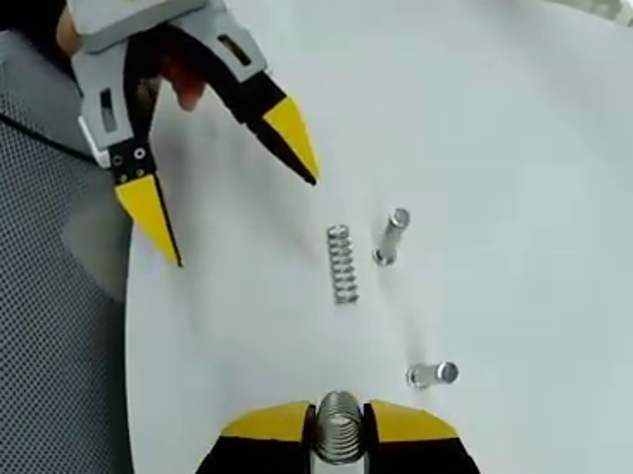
Need depth of the spring at x=337, y=428 from the camera. Answer in centimeters. Its depth is about 10.5 cm.
Along the viewing direction, how far away is pixel x=497, y=69? Answer in centimeters. Somewhere near 34.1 cm.
please estimate depth for pixel x=261, y=42
Answer in centimeters. That's 35.9 cm.
is pixel x=428, y=336 closer than 10 cm to the camera No
Estimate the camera's range to pixel x=119, y=216. Answer in centimeters. Around 28.6 cm.
Would you say pixel x=118, y=269 is behind pixel x=492, y=93, depth-wise, from the camera's view? No
